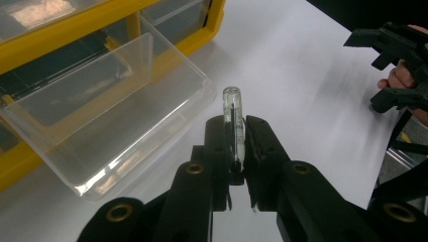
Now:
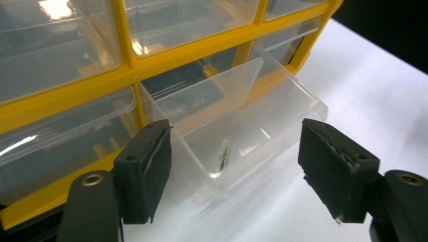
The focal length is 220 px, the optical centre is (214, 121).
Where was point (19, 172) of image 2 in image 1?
out of view
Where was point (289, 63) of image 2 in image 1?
[204, 25]
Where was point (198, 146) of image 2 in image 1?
[108, 131]
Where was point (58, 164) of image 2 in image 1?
out of view
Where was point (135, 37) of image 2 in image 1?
out of view
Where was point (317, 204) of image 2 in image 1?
hidden
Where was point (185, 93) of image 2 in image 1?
[53, 89]
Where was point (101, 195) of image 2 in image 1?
on the gripper
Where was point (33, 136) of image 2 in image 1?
out of view
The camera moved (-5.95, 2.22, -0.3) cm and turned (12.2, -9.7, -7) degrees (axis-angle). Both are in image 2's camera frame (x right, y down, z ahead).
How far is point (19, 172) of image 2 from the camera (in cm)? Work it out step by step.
In image 1: out of view, so can't triangulate
Depth ~ 15.3 cm
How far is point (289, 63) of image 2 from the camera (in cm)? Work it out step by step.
In image 1: (204, 25)
Lens distortion: small
Without the rotation = (204, 25) rotated by (-12.2, 9.7, 7) degrees = (249, 78)
Parallax in x = 249 - 289 = -40 px
Pixels from centre = 249 - 214 = 35 px
Depth = (focal length * move right - pixels from centre * move ahead) / parallax = (220 * (-5.95) - 35 * (-0.3)) / (-40) = (-1309 - (-10.5)) / (-40) = -1298.5 / (-40) = 32.5 cm
